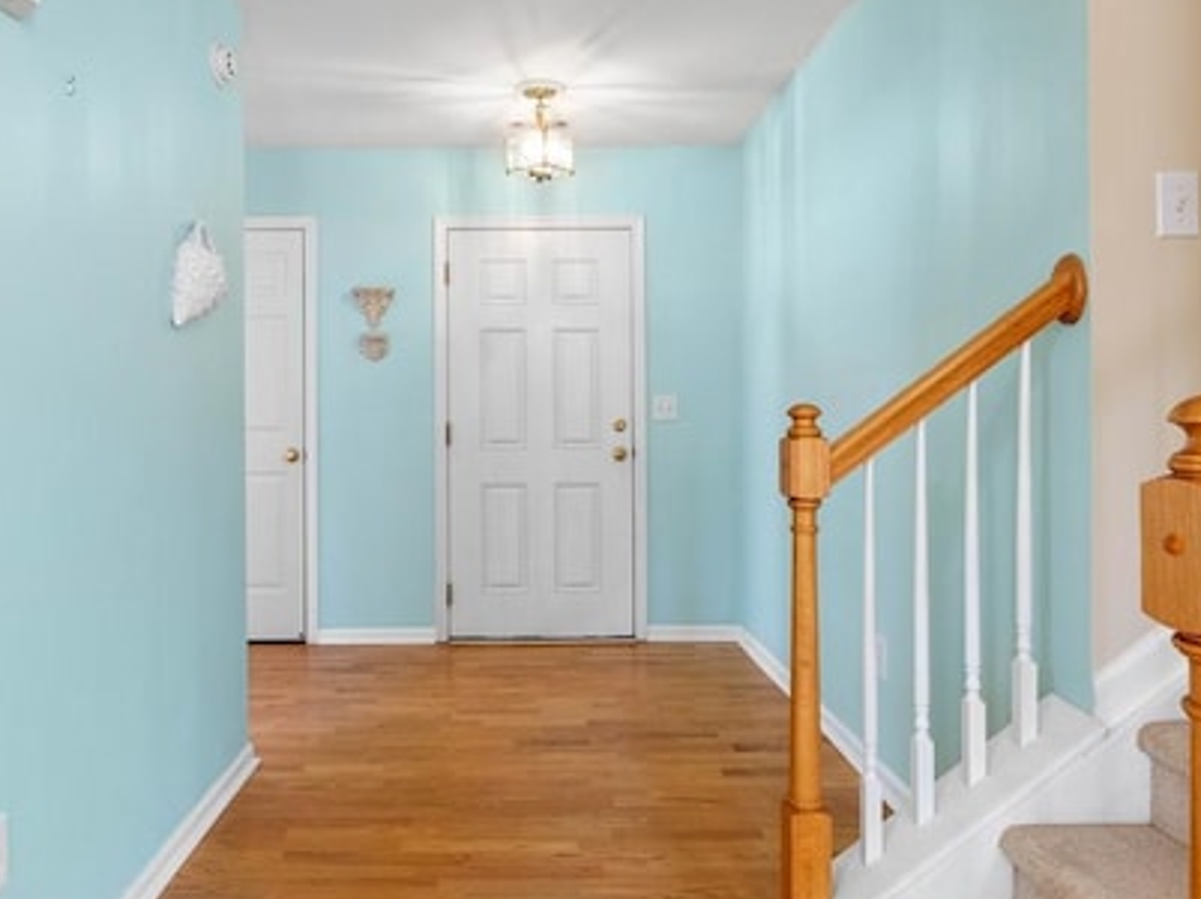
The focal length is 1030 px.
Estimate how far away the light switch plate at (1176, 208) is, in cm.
181.4
